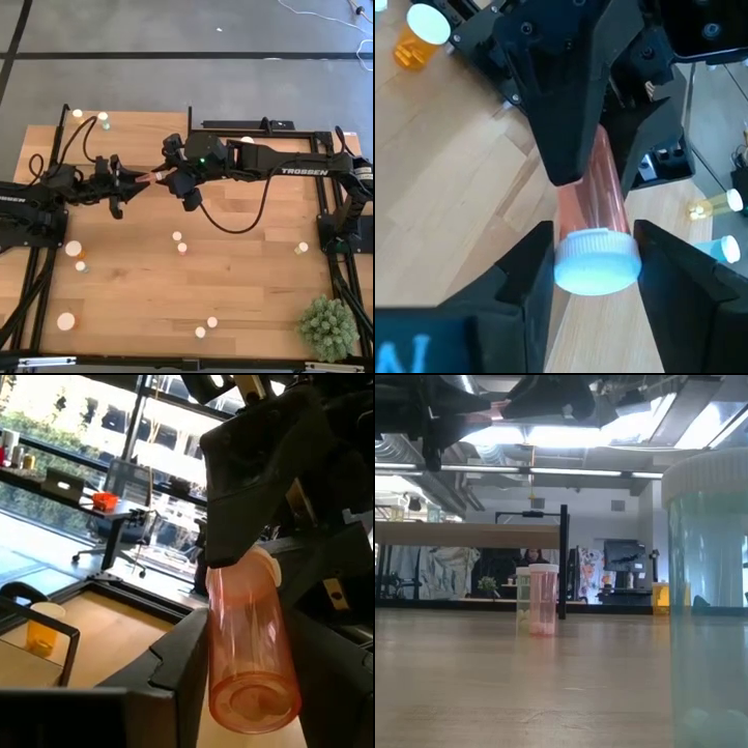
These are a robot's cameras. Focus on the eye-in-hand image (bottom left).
(1) Is 4 cm more than the distance from the fingertips to the reddish translucent medicine bottle located at (250, 646)?
[a] Yes
[b] No
Solution: a
